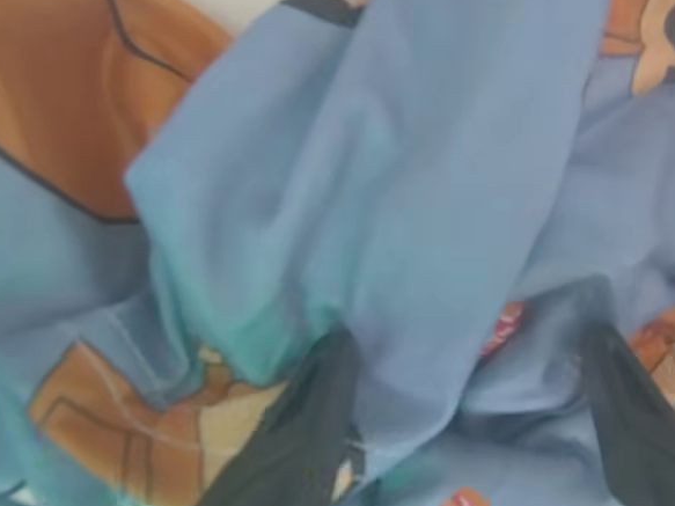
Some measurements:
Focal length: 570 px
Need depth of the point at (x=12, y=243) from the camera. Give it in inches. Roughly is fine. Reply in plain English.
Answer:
The point at (x=12, y=243) has a depth from the camera of 4 inches.
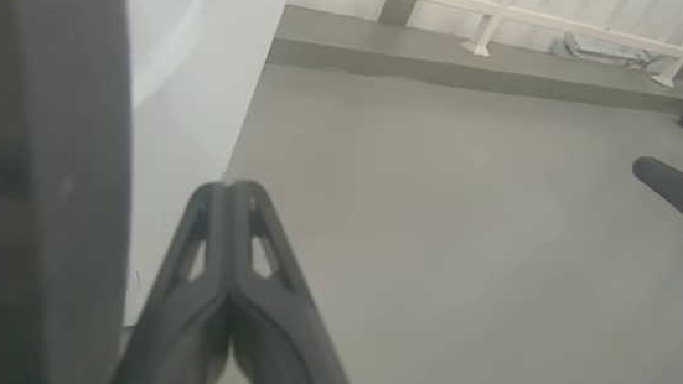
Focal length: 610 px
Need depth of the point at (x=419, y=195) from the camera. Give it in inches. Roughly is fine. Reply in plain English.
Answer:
The point at (x=419, y=195) has a depth from the camera of 49 inches.
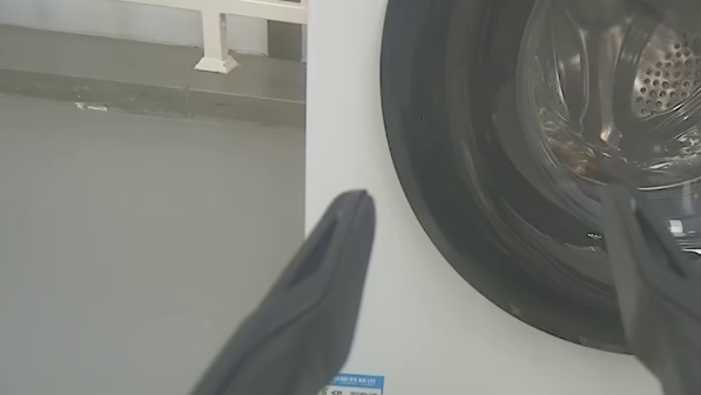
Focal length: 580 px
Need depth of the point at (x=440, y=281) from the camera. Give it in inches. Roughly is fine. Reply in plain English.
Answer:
The point at (x=440, y=281) has a depth from the camera of 20 inches.
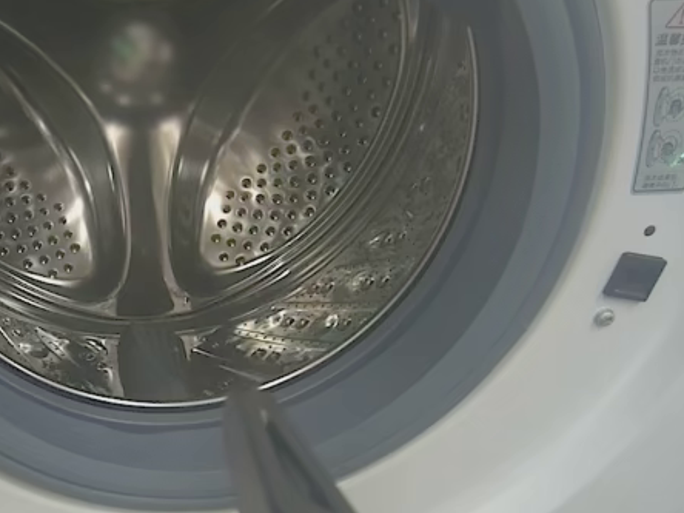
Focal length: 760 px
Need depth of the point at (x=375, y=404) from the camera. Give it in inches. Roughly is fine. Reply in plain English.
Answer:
The point at (x=375, y=404) has a depth from the camera of 16 inches.
